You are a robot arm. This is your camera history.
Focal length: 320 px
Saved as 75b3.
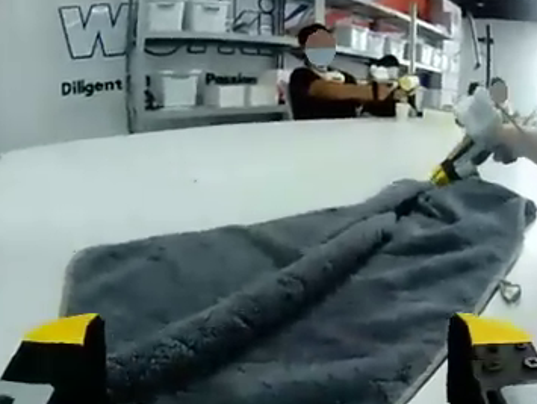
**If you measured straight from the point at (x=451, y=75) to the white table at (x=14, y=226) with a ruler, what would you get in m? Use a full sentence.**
Taking depth into account, the point at (x=451, y=75) and the white table at (x=14, y=226) are 5.419 meters apart.

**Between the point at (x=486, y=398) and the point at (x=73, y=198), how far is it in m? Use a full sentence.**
The real-world distance between the point at (x=73, y=198) and the point at (x=486, y=398) is approximately 0.551 meters.

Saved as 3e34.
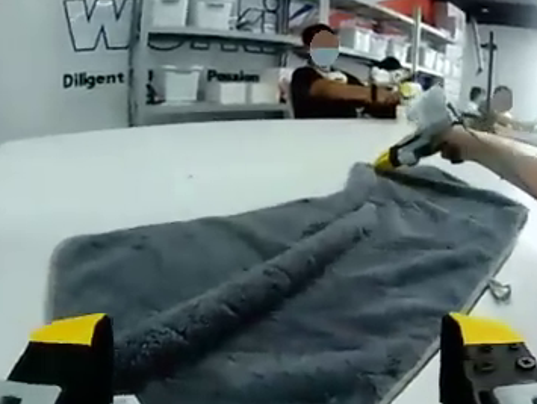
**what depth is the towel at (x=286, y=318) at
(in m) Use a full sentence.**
Measured from the camera, the towel at (x=286, y=318) is 0.233 meters away.

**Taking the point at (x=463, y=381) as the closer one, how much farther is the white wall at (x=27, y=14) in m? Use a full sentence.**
Relative to the camera, the white wall at (x=27, y=14) is deeper than the point at (x=463, y=381) by 1.561 meters.

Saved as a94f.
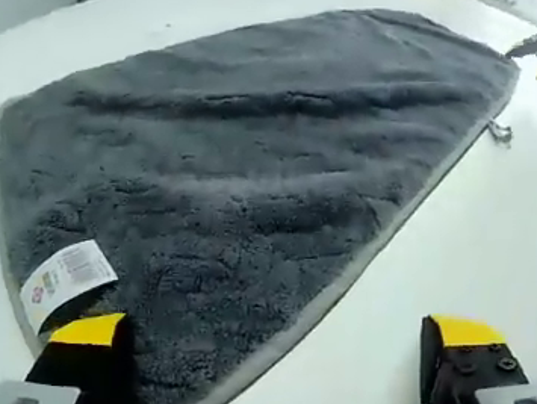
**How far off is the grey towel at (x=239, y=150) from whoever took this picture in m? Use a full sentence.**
The range from the camera to the grey towel at (x=239, y=150) is 0.206 meters.

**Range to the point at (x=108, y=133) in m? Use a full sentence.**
From the viewpoint of this photo, the point at (x=108, y=133) is 0.211 meters away.

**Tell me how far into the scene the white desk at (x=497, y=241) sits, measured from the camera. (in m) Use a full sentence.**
Along the camera's viewing axis, the white desk at (x=497, y=241) is 0.157 meters out.

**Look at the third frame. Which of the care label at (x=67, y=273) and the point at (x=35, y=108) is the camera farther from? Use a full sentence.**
Out of the care label at (x=67, y=273) and the point at (x=35, y=108), the one further from the camera is the point at (x=35, y=108).

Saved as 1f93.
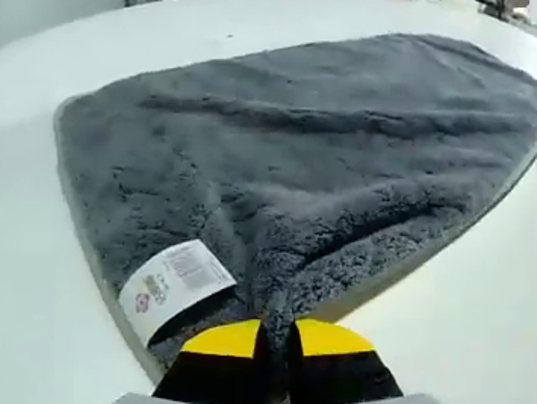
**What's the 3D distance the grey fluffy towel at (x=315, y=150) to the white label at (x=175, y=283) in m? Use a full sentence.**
The grey fluffy towel at (x=315, y=150) and the white label at (x=175, y=283) sit about 0.121 meters from each other.

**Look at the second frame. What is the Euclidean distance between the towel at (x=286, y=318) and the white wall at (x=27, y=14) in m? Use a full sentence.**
The straight-line distance between the towel at (x=286, y=318) and the white wall at (x=27, y=14) is 2.789 meters.

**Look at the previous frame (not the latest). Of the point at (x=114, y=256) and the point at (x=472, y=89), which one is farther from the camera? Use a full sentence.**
Of the point at (x=472, y=89) and the point at (x=114, y=256), the camera is farther from the point at (x=472, y=89).

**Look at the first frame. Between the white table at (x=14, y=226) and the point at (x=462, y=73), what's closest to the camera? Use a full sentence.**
Depth-wise, of the white table at (x=14, y=226) and the point at (x=462, y=73), the nearer is the white table at (x=14, y=226).

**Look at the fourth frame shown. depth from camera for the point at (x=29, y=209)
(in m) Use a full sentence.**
Relative to the camera, the point at (x=29, y=209) sits at a depth of 0.174 meters.

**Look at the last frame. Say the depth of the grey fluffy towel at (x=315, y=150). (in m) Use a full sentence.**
In camera coordinates, the grey fluffy towel at (x=315, y=150) has a depth of 0.201 meters.

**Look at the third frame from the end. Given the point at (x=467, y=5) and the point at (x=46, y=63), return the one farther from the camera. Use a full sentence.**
Of the point at (x=467, y=5) and the point at (x=46, y=63), the one with the larger depth is the point at (x=467, y=5).

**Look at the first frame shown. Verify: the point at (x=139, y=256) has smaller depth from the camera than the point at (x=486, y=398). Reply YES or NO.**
NO.

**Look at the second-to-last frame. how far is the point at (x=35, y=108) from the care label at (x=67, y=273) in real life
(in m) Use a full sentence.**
The real-world distance between the care label at (x=67, y=273) and the point at (x=35, y=108) is approximately 0.218 meters.

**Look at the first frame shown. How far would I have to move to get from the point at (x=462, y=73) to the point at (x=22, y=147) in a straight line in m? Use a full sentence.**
Between the point at (x=462, y=73) and the point at (x=22, y=147), the distance is 6.252 meters.

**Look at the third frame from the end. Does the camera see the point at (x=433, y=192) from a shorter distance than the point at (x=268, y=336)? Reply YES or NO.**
NO.

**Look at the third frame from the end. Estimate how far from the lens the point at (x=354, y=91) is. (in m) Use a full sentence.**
The image puts the point at (x=354, y=91) at a depth of 1.509 meters.

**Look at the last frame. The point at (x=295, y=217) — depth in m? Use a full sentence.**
The point at (x=295, y=217) sits 0.153 meters from the camera.

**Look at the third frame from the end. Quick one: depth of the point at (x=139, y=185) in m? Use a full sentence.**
The point at (x=139, y=185) sits 0.494 meters from the camera.

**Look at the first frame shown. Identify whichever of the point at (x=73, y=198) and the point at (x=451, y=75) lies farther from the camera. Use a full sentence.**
Comparing how far the point at (x=73, y=198) and the point at (x=451, y=75) are from the camera, the farther is the point at (x=451, y=75).

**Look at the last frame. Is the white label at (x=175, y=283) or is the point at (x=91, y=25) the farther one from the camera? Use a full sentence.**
Comparing how far the white label at (x=175, y=283) and the point at (x=91, y=25) are from the camera, the farther is the point at (x=91, y=25).

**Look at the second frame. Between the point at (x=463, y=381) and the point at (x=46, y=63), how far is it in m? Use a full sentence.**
distance from the point at (x=46, y=63) to the point at (x=463, y=381) is roughly 2.814 meters

